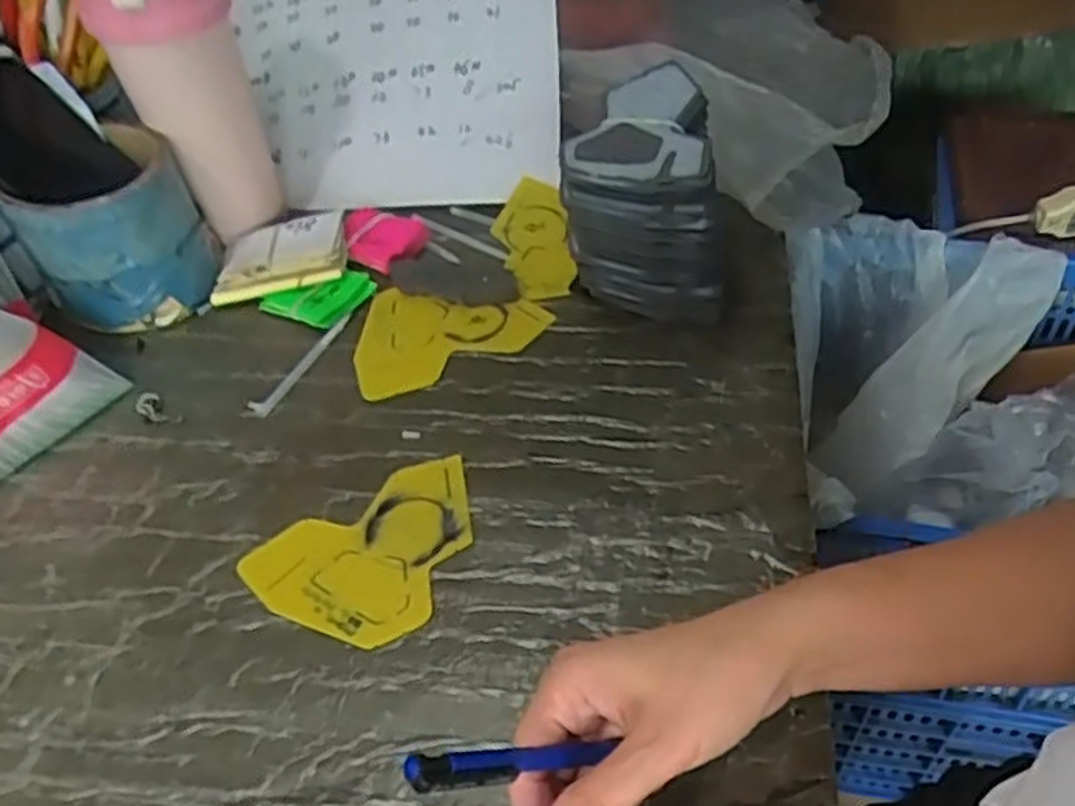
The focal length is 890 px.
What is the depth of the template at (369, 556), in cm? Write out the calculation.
Edge pixels: (241, 581), (464, 468)
Physical span: about 14.1 cm
Span in pixels = sqrt((464 - 241)^2 + (581 - 468)^2) = 250 px
Depth = focal length * physical span / span in pixels = 890 * 14.1 / 250 = 50.2 cm
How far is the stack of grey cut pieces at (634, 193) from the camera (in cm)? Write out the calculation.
Edge pixels: (663, 62), (705, 322)
Physical span: about 18.0 cm
Span in pixels = sqrt((705 - 663)^2 + (322 - 62)^2) = 263 px
Depth = focal length * physical span / span in pixels = 890 * 18.0 / 263 = 60.9 cm
